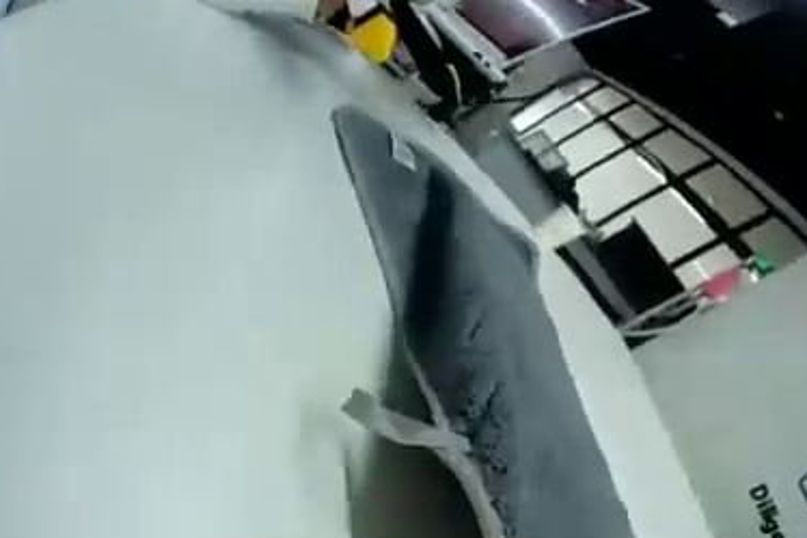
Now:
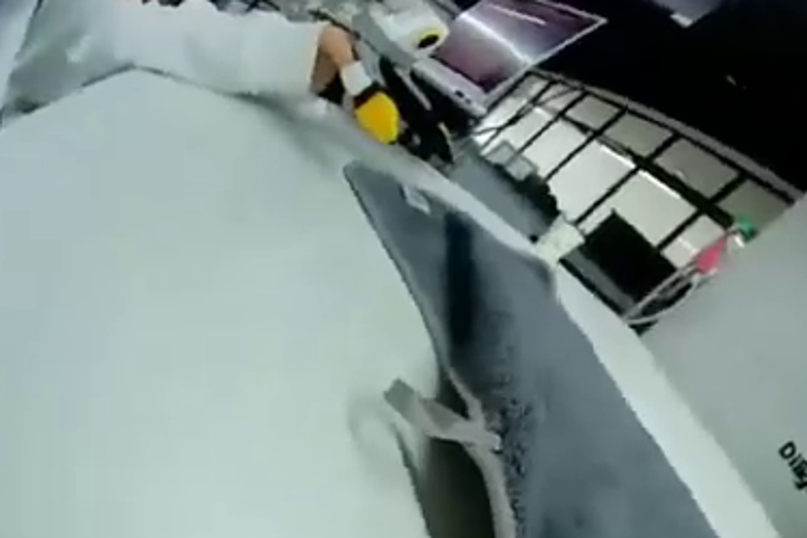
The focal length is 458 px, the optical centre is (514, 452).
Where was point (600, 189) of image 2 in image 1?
[626, 197]
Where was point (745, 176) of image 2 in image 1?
[773, 213]
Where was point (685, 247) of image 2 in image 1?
[697, 270]
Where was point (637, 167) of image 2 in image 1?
[668, 183]
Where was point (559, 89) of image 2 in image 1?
[607, 92]
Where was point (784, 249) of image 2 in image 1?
[797, 292]
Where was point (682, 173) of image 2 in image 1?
[712, 199]
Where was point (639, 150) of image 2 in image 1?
[674, 167]
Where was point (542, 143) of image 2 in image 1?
[579, 141]
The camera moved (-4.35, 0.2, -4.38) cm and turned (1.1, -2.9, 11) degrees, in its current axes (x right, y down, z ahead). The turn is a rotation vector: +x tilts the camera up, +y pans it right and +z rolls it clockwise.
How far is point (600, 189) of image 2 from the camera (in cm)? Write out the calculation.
In image 1: (626, 197)
Lens distortion: too large to triangulate
Depth by eye ≈ 421.2 cm
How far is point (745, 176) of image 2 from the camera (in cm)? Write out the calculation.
In image 1: (773, 213)
Lens distortion: too large to triangulate
Depth by eye ≈ 317.7 cm
